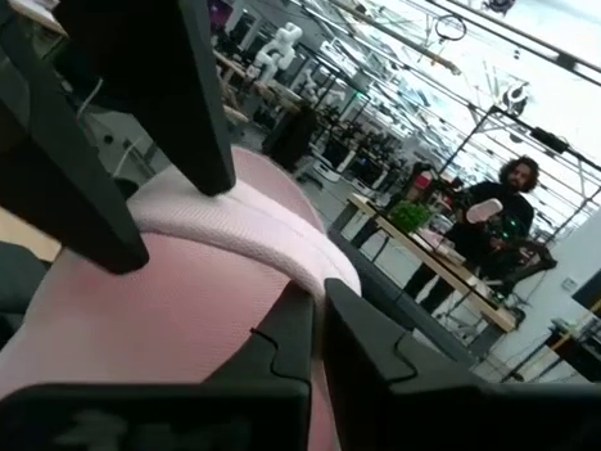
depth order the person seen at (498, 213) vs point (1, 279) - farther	person seen at (498, 213)
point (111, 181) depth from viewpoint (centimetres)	8.7
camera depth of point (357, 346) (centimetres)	7.1
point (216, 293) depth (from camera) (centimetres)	12.5
